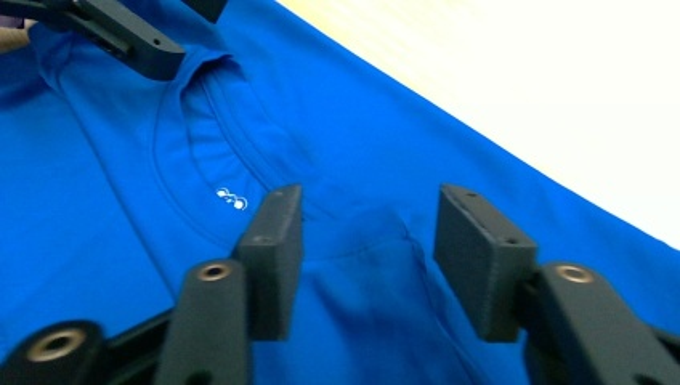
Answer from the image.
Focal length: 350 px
what is distance of the small white logo at pixel x=233, y=196 to the camera I'd say 145 millimetres.
Is point x=496, y=77 at less than 100 millimetres from the camera? Return a boolean. False
From where the camera is, is point x=550, y=331 the more distant one compared to point x=315, y=185? Return a boolean. False
Taking point x=124, y=204 as the closer one, how much farther is point x=331, y=124? Depth difference is 30 millimetres.
Tell me whether point x=85, y=244 is closer to the camera than point x=313, y=345. Return a boolean. False
how far is it point x=313, y=345 to the small white logo at pixel x=233, y=196 ~68 millimetres
Point x=124, y=204 is how far from point x=550, y=331? Looks like 149 millimetres.
